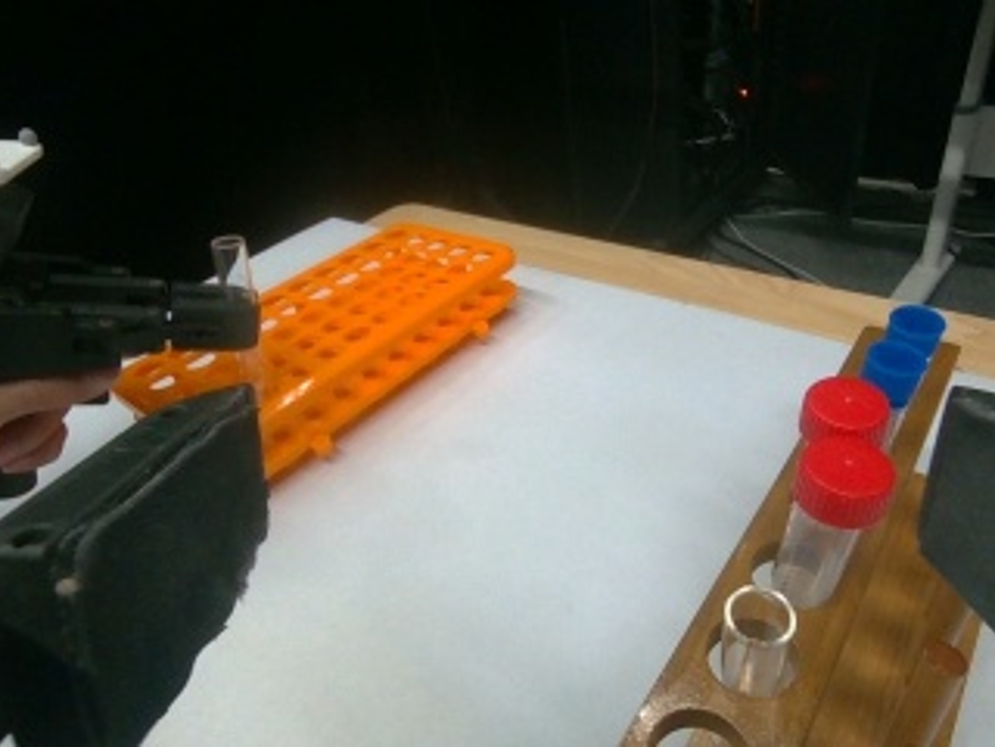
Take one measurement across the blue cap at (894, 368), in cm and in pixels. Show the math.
Real span ≈ 1.7 cm
Endpoints: (871, 347), (915, 387)
Span in the image = √((915 − 871)² + (387 − 347)²) = 59 px
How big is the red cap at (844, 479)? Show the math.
Real span ≈ 2.1 cm
Endpoints: (833, 525), (854, 441)
Span in the image = √((854 − 833)² + (525 − 441)²) = 87 px
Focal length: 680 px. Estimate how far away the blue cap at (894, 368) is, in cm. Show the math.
Distance = focal length × real span ÷ span in the image = 680 × 1.7 ÷ 59 = 19.6 cm
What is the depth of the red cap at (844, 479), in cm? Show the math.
Distance = focal length × real span ÷ span in the image = 680 × 2.1 ÷ 87 = 16.4 cm
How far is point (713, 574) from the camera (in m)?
0.290
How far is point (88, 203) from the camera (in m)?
0.959
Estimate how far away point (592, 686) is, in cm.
25.6
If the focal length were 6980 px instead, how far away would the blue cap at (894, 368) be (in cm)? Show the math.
Distance = focal length × real span ÷ span in the image = 6980 × 1.7 ÷ 59 = 201.1 cm
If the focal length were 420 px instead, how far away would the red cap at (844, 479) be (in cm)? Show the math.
Distance = focal length × real span ÷ span in the image = 420 × 2.1 ÷ 87 = 10.1 cm
